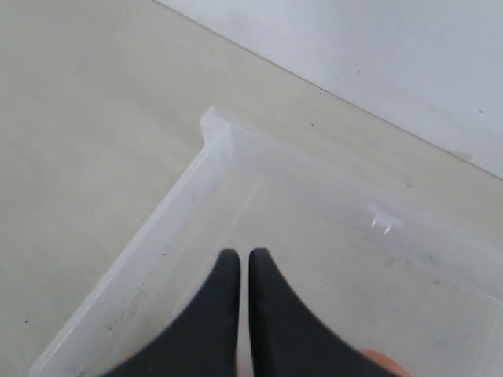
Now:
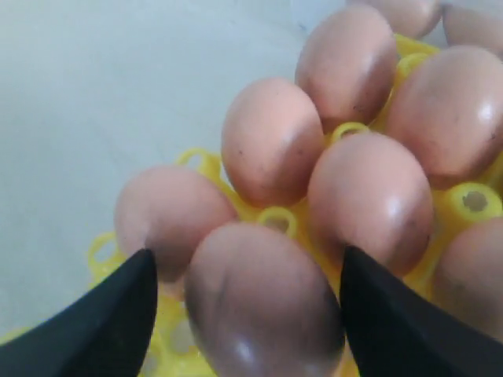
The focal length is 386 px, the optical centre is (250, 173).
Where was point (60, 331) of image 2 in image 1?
on the gripper
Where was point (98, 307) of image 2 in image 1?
on the gripper
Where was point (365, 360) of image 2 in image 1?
on the gripper
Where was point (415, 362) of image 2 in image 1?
on the gripper
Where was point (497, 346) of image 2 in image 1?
on the gripper
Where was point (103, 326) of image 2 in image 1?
on the gripper
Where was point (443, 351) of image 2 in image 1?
on the gripper
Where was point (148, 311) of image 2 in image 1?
on the gripper
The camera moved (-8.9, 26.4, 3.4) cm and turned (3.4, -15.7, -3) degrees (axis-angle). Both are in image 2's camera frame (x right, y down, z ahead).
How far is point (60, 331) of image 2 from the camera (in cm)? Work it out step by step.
In image 1: it moves with the camera, so can't triangulate
Depth ≈ 7.4 cm
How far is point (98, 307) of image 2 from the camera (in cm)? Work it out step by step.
In image 1: it moves with the camera, so can't triangulate
Depth ≈ 8.3 cm
